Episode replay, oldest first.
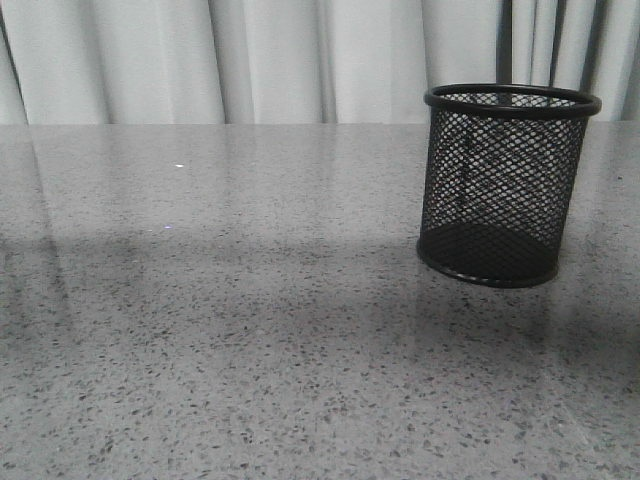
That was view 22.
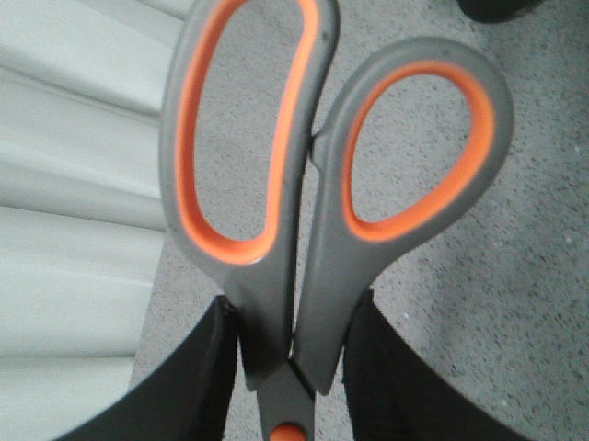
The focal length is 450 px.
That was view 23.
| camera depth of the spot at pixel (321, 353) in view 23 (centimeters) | 10.7 |
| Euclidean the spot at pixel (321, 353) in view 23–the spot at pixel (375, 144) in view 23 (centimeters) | 31.1 |
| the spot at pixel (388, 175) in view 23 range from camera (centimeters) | 38.1 |
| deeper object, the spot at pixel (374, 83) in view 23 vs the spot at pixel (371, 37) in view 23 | spot at pixel (371, 37) in view 23 |
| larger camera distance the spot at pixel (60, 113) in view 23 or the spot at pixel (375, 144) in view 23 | spot at pixel (60, 113) in view 23 |
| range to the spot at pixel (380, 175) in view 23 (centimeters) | 38.6 |
